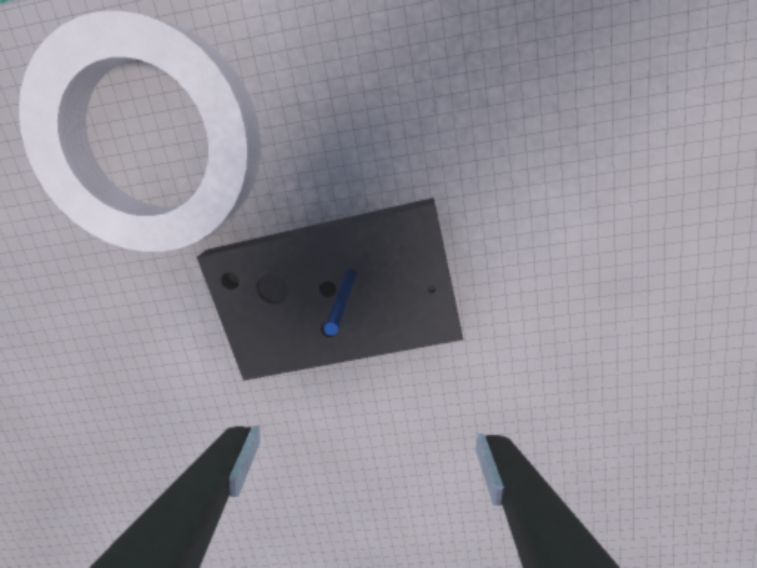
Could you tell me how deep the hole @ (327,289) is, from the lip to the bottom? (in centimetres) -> 0.8 centimeters
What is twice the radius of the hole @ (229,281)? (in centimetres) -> 1.0 centimeters
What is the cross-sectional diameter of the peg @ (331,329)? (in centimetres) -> 0.6 centimeters
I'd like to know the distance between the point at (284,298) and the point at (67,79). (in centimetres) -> 15.0 centimeters
